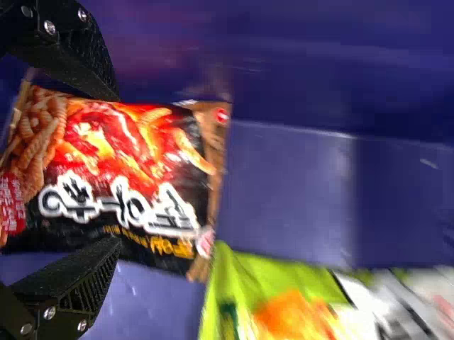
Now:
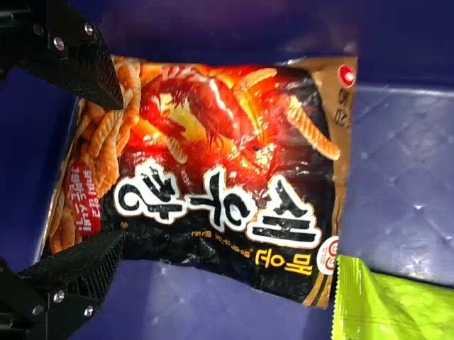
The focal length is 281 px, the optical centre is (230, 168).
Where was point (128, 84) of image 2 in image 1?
[55, 114]
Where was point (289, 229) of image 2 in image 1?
[175, 224]
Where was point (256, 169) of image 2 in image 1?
[151, 180]
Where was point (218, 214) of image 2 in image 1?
[123, 213]
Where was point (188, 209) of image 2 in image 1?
[100, 210]
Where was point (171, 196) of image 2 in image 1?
[86, 200]
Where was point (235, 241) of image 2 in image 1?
[136, 234]
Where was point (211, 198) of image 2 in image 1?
[118, 201]
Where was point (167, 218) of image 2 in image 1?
[82, 217]
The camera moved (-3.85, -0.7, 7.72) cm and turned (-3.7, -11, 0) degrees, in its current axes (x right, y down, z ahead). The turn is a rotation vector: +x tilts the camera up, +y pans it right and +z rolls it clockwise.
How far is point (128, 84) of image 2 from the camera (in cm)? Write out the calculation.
Same point in image 1: (55, 114)
Lens distortion: small
Without the rotation = (55, 114) rotated by (3.7, 11, 0) degrees = (121, 101)
Disparity in y = 101 - 84 = 17 px
Pixels from centre = 101 - 168 = -67 px
Depth = (focal length × move down - pixels from centre × move ahead) / disparity = (281 × (-0.7) - (-67) × 7.72) / 17 = (-196.7 - (-517.24)) / 17 = 320.54 / 17 = 18.9 cm
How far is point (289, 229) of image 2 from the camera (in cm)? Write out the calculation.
Same point in image 1: (175, 224)
Lens distortion: small
Without the rotation = (175, 224) rotated by (3.7, 11, 0) degrees = (230, 204)
Disparity in x = 230 - 289 = -59 px
Pixels from centre = 230 - 230 = 0 px
Depth = (focal length × move right - pixels from centre × move ahead) / disparity = (281 × (-3.85) - 0 × 7.72) / (-59) = (-1081.85 - 0) / (-59) = -1081.85 / (-59) = 18.3 cm
